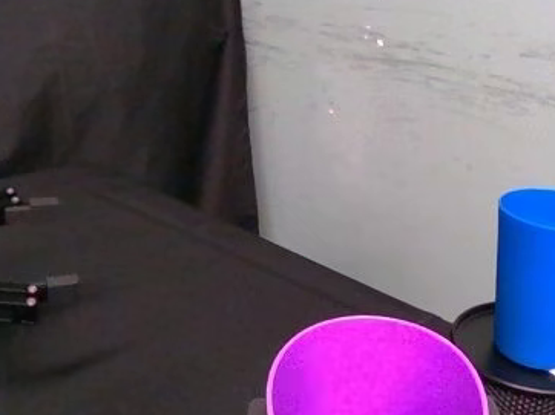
distance from camera to point (170,354) = 472 millimeters
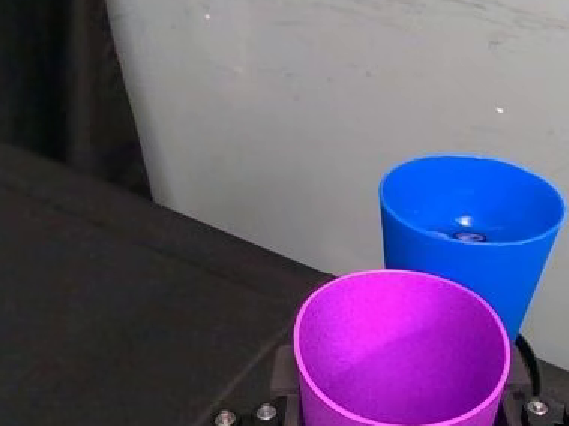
distance from camera to point (248,320) = 403 millimeters
